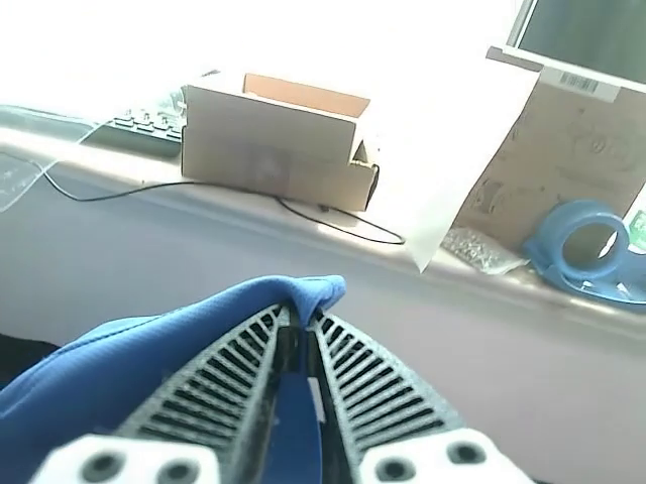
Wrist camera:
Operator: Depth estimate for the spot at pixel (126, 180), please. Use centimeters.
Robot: Approx. 44.2 cm.
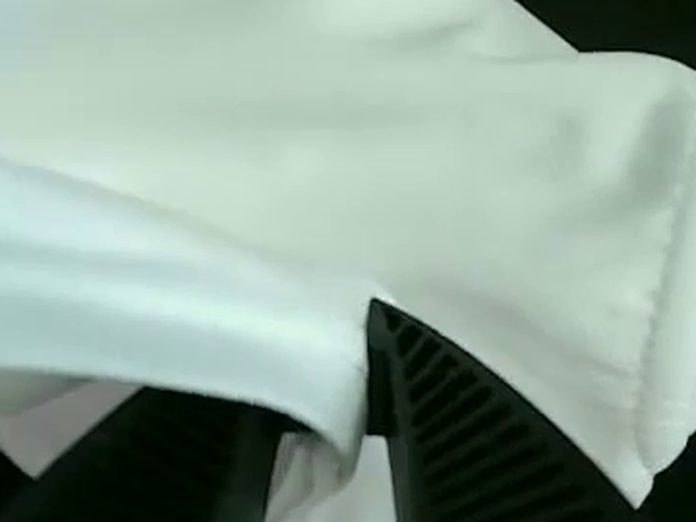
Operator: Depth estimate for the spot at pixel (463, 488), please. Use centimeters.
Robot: Approx. 9.9 cm.
